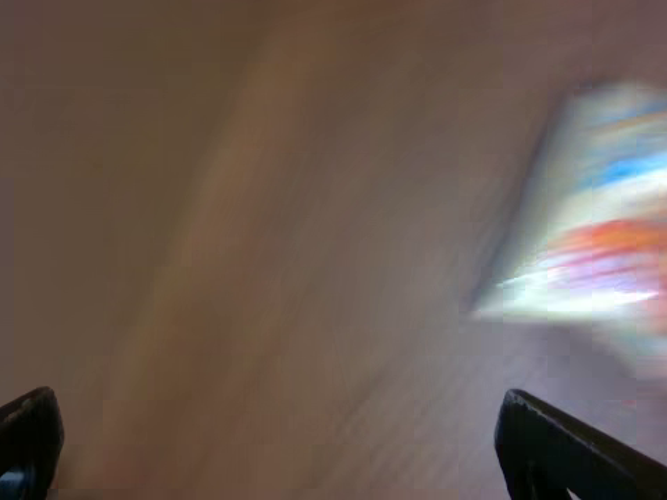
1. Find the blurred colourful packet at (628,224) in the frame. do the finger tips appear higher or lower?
The finger tips are lower in the frame.
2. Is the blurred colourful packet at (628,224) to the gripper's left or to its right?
The answer is right.
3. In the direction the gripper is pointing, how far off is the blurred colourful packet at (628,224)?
Approximately 5.8in.
